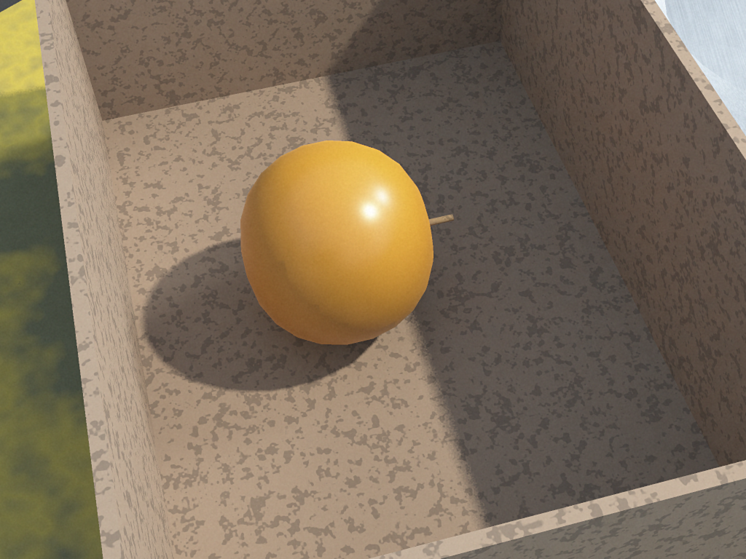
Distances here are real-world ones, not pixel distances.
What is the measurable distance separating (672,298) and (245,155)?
0.199 metres

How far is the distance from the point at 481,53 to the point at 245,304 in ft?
0.587

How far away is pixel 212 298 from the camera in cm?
45.1

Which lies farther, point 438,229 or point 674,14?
point 674,14

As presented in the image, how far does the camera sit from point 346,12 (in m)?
0.504

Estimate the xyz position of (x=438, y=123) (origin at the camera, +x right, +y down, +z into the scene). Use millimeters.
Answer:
(30, -70, 508)

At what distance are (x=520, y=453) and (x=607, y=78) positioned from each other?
0.142m

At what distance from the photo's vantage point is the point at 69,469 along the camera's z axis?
0.409 metres

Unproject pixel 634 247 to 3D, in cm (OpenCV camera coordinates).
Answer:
(10.0, -1.2, 43.0)

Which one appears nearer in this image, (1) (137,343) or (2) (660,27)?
(2) (660,27)

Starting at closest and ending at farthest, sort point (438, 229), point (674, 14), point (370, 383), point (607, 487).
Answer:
1. point (607, 487)
2. point (370, 383)
3. point (438, 229)
4. point (674, 14)

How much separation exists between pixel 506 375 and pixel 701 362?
0.236 feet

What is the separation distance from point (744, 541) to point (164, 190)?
0.289 m

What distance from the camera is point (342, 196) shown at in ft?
1.256

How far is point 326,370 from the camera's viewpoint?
42.8 centimetres

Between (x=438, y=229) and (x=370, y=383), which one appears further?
(x=438, y=229)

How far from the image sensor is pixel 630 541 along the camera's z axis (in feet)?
0.909

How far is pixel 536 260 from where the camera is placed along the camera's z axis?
1.501 feet

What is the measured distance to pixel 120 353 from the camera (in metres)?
0.358

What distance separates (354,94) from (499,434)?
0.190 meters

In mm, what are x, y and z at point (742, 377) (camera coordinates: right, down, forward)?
(119, 32, 363)

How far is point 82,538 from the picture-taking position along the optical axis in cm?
39.2

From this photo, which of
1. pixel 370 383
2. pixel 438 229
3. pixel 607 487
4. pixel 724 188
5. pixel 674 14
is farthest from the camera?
pixel 674 14
